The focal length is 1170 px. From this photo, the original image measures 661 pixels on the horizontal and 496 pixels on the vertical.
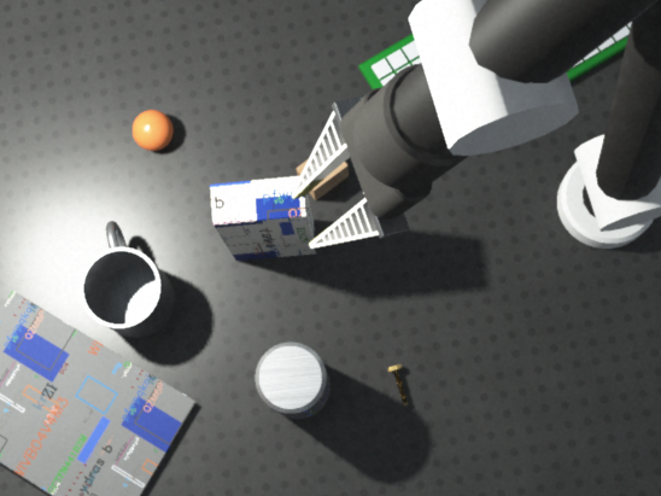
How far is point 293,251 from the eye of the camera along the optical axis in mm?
1202

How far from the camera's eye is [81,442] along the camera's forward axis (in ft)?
3.889

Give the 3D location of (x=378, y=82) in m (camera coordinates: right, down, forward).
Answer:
(0.050, -0.173, 1.243)

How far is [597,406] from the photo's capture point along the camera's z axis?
1.187 meters

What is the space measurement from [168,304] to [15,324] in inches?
6.62

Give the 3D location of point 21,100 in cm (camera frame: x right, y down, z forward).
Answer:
(-33.8, -16.1, 126.8)

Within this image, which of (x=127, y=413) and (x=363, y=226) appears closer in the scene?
(x=363, y=226)

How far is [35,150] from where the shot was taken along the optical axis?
125.7cm

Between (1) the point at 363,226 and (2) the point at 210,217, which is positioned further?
(2) the point at 210,217

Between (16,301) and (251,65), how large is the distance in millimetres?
355

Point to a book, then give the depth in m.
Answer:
[64, 412], 1.192 m

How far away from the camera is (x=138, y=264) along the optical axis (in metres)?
1.224

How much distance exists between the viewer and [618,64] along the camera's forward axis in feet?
4.107

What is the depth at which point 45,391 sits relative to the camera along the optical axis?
47.10 inches

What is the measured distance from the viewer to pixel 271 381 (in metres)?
1.080

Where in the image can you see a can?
[293, 380]

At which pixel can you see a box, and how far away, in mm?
[263, 219], 1044 mm

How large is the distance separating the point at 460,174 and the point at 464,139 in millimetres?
599

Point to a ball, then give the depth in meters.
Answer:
[152, 130], 1.213 meters

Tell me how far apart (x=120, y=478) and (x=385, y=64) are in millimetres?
509
